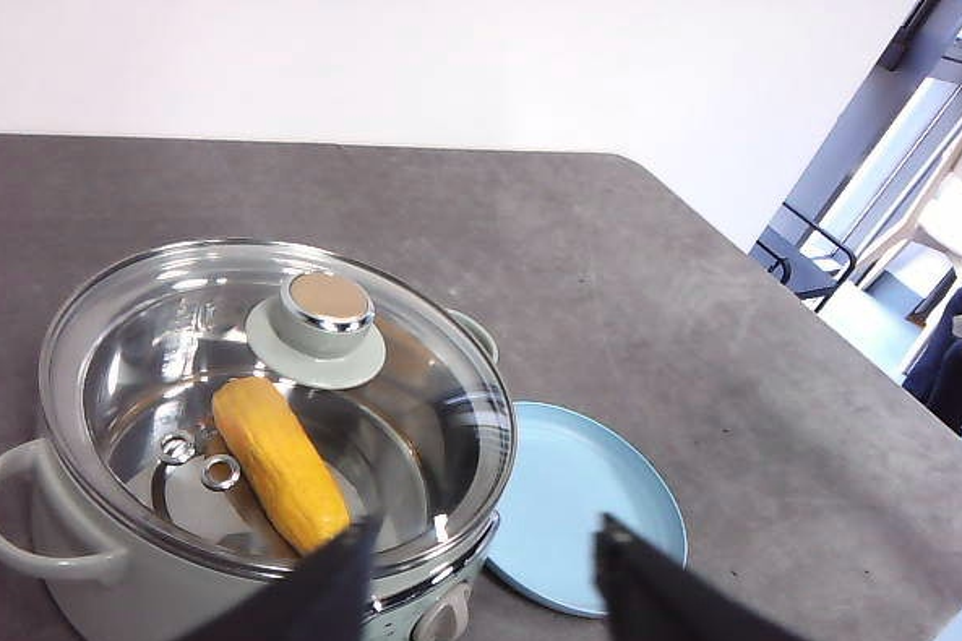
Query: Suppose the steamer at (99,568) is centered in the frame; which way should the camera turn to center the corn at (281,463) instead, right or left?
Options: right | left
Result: right
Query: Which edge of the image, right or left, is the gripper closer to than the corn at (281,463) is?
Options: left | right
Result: right
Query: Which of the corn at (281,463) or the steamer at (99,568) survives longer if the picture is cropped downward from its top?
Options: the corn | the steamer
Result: the steamer
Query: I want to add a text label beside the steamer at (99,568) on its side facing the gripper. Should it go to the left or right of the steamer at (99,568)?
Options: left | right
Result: right
